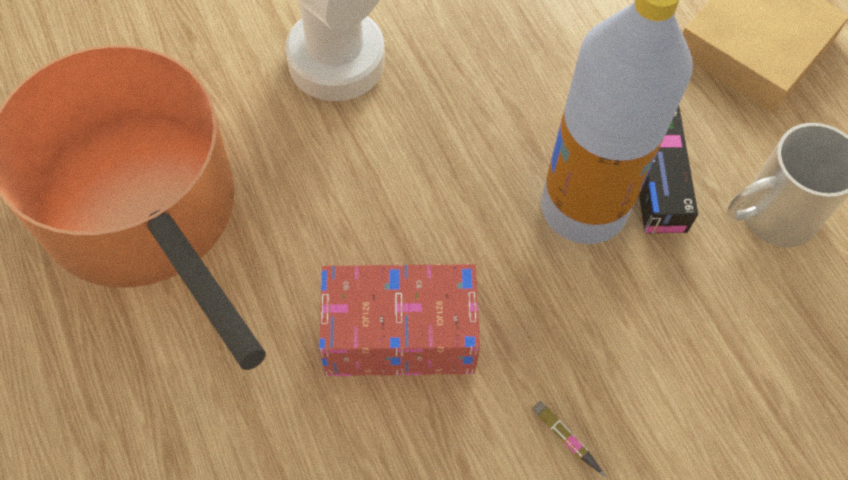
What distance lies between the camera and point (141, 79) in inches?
35.80

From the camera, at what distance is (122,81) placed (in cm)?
91.2

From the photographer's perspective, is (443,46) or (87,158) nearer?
(87,158)

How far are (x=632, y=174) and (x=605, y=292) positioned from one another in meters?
0.139

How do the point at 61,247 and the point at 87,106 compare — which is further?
the point at 87,106

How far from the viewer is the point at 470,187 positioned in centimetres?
93.9

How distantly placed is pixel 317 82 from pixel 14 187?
0.307m

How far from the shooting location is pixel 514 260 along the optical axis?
0.903 m

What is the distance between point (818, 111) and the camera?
0.989 metres

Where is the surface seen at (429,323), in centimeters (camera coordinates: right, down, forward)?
(0.5, 7.1, 79.6)

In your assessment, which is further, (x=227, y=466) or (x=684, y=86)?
(x=227, y=466)

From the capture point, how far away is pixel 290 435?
2.696 feet

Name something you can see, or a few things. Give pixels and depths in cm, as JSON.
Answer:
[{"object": "bottle", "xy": [615, 119], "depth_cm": 72.6}, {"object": "pot", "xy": [120, 169], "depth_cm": 93.7}]

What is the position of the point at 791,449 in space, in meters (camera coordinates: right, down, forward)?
(0.325, 0.185, 0.824)

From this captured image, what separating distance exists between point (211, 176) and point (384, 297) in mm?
190

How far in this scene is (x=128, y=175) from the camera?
3.064 feet

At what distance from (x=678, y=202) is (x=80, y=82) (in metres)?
0.585

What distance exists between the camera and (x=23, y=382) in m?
0.839
